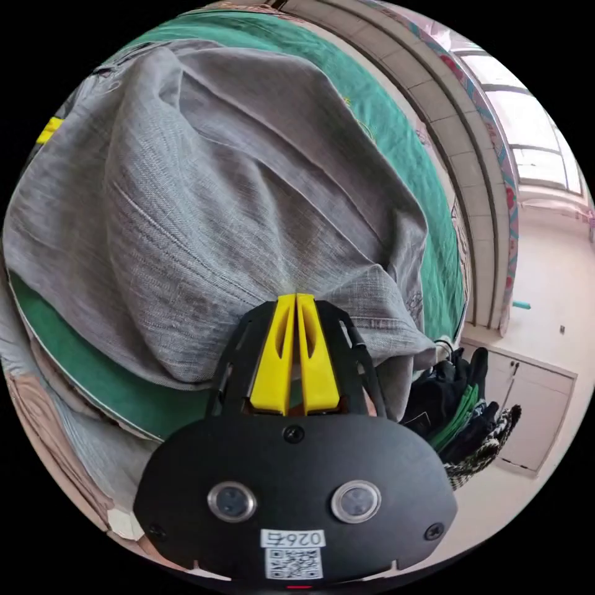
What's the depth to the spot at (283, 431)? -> I'd estimate 1.8 inches.
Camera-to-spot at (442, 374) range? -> It's about 11.8 inches away.
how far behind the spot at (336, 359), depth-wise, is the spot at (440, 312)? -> It's 13.0 inches deeper.
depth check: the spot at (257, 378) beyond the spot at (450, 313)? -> Nope
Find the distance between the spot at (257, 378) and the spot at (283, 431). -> Estimated: 1.1 inches.
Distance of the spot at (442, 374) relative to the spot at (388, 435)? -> roughly 16.5 inches
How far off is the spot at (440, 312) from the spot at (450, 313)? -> Around 4.9 inches.
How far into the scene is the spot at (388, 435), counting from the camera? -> Roughly 1.6 inches.
